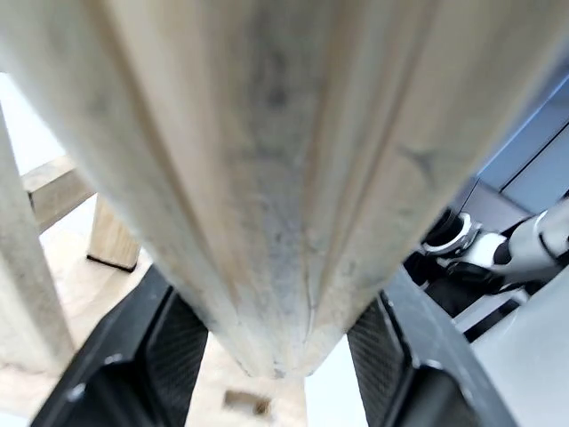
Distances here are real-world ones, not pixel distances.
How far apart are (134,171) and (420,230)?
5.1 centimetres

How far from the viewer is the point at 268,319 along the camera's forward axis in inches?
2.68

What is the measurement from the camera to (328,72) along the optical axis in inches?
1.29

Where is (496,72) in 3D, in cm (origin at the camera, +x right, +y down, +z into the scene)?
(2.6, -1.9, 3.3)

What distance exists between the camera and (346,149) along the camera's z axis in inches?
1.54

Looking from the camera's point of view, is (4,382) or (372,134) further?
(4,382)

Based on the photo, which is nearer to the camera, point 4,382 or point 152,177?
point 152,177

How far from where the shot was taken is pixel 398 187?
0.044m

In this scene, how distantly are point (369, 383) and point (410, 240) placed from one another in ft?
0.122

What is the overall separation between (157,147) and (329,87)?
25 millimetres

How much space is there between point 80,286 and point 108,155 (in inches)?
8.89

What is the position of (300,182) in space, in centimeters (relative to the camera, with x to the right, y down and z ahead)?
(0.2, -0.7, 4.3)

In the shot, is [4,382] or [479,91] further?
[4,382]

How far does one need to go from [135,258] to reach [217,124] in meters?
0.258

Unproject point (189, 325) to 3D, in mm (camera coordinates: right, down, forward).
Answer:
(-25, 25, 69)

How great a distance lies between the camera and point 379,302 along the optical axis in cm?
6.2

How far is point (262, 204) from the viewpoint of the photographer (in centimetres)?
4.6

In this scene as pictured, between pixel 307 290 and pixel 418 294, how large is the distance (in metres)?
0.026

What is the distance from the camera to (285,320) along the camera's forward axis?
6.8cm

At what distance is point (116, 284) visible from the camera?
228 millimetres

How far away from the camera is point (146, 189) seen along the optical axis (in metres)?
0.044
